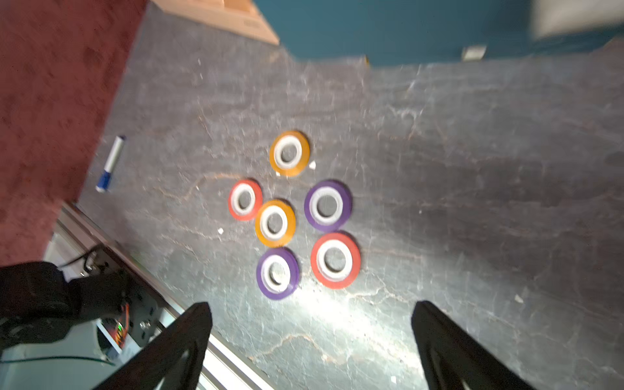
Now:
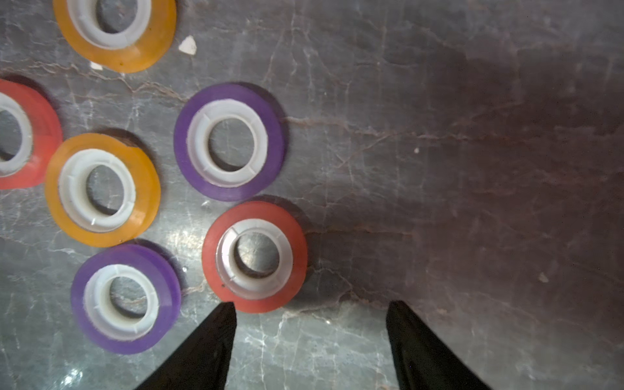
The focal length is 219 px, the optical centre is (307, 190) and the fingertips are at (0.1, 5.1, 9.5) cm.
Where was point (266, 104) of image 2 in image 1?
[342, 189]
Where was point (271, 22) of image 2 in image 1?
[347, 154]
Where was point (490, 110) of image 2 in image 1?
[463, 191]
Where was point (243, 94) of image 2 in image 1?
[333, 184]
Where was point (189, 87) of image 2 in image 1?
[311, 182]
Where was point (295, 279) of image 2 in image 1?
[353, 274]
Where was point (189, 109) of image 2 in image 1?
[311, 191]
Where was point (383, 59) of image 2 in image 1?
[399, 168]
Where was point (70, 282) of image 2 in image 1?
[255, 263]
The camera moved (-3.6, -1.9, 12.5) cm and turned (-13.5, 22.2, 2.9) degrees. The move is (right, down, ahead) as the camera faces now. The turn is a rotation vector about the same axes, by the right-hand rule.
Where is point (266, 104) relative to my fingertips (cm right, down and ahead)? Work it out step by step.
Match in image 1: (342, 189)
Lens distortion: small, but non-square pixels can throw off triangulation
Depth by eye ≈ 10.7 cm
Right of the camera ≈ -2.0 cm
Down from the camera ≈ -3.9 cm
Offset = (right, down, depth) − fingertips = (-2.0, -3.9, 10.7) − (0.1, 5.1, 9.5) = (-2.1, -9.0, 1.2) cm
Between the fingers? no
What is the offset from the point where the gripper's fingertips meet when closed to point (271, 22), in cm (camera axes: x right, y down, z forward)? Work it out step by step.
Match in image 1: (347, 154)
Lens distortion: small, but non-square pixels can throw off triangulation
Depth by eye ≈ 10.9 cm
Right of the camera ≈ -1.8 cm
Down from the camera ≈ -7.8 cm
Offset = (right, down, depth) − fingertips = (-1.8, -7.8, 10.9) − (0.1, 5.1, 9.5) = (-1.9, -12.9, 1.4) cm
Between the fingers? no
